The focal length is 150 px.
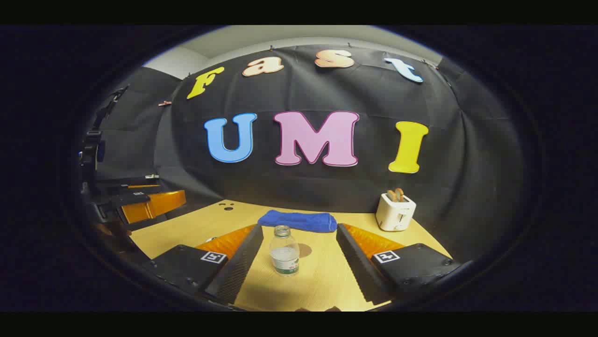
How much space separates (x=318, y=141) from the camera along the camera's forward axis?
2.153ft

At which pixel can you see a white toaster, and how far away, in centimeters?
(395, 211), 48.8 centimeters

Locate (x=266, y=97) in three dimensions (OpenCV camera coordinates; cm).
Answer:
(-16.9, -42.8, 65.4)

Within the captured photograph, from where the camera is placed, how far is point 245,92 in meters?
0.662

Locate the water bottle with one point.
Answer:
(284, 251)

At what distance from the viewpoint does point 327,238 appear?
0.523 m

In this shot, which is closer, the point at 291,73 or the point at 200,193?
the point at 291,73

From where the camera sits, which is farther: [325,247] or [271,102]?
[271,102]

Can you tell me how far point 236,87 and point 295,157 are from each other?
1.895 ft

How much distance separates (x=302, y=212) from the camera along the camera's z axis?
2.514ft

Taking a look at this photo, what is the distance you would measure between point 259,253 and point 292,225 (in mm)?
236

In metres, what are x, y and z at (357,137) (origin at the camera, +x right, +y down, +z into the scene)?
(0.265, -0.178, 0.630)

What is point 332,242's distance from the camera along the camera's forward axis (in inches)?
19.58

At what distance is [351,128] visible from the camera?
0.626 m

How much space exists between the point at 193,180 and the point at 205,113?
19.40 inches

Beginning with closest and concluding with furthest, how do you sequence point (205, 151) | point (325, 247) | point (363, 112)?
point (325, 247) < point (363, 112) < point (205, 151)

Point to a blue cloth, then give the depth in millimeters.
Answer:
(299, 221), 656 millimeters

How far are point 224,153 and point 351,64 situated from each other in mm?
879

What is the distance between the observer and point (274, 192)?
2.528ft

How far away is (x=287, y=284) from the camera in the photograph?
284 millimetres
